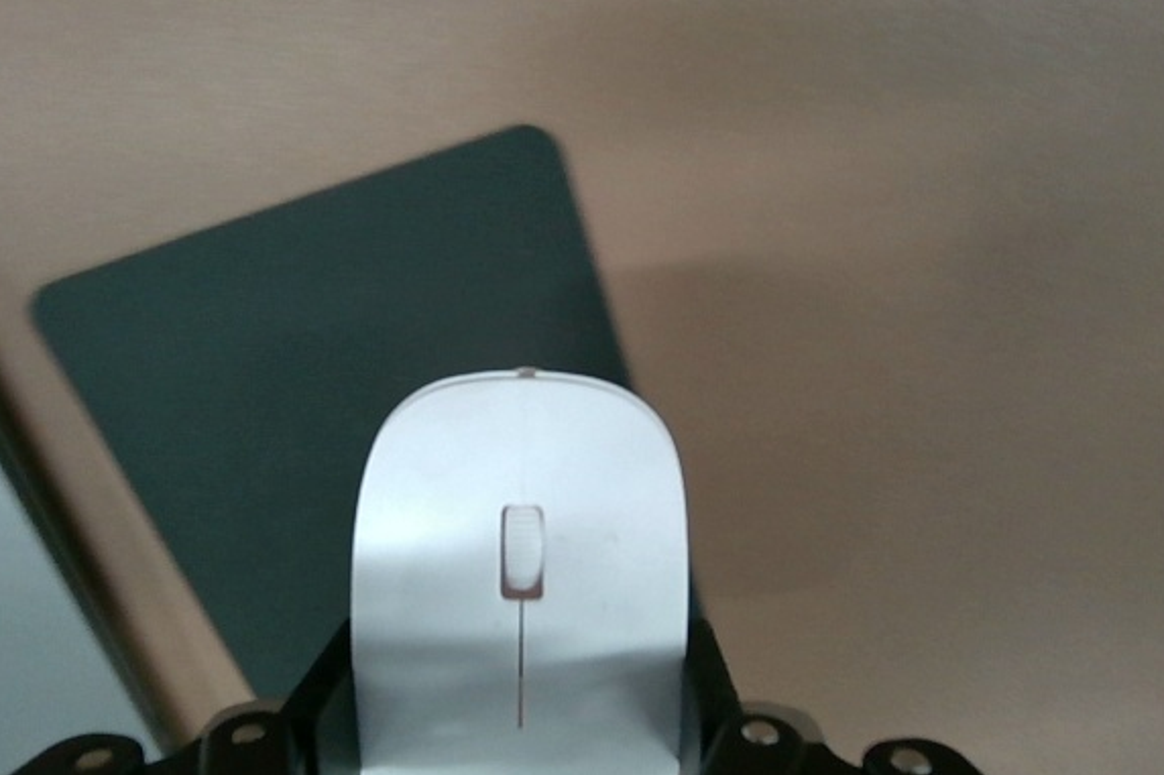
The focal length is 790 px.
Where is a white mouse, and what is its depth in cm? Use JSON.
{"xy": [519, 558], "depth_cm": 12.8}
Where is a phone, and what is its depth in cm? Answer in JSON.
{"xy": [23, 672], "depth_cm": 26.2}
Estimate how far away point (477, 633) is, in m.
0.13
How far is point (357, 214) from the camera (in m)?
0.21
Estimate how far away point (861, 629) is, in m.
0.27
